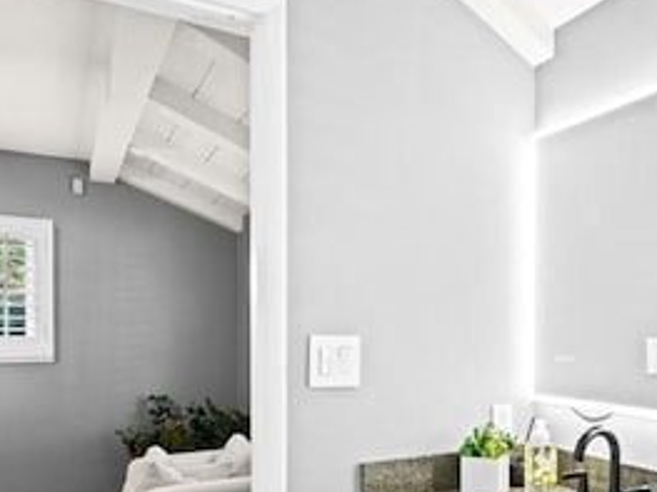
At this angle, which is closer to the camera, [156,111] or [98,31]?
[98,31]

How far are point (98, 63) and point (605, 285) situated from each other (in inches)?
98.3

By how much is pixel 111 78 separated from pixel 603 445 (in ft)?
8.19

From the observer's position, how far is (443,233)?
1.93 meters

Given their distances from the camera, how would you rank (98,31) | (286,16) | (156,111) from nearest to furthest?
(286,16)
(98,31)
(156,111)

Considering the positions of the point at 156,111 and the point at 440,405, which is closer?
the point at 440,405

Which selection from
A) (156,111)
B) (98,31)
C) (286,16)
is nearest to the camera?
(286,16)

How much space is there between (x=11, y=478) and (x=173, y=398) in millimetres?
1054

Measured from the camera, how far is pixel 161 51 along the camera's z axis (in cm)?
281

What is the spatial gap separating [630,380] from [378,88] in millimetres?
999

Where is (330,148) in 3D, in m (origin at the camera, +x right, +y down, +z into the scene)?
(0.02, -0.23, 1.81)

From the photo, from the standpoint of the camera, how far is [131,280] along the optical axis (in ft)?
17.0

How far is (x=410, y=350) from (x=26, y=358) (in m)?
3.64

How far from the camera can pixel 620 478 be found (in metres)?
1.61

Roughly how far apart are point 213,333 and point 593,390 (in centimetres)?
391

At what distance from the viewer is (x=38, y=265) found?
195 inches

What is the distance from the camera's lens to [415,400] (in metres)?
1.84

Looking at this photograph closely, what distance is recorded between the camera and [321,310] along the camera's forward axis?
1.75 m

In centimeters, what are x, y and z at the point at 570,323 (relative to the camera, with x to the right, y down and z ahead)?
(69, 22, 190)

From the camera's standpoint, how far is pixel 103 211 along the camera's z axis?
16.9ft

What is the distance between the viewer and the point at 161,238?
5309 mm

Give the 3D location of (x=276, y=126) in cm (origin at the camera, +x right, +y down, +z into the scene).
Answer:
(-10, -27, 174)
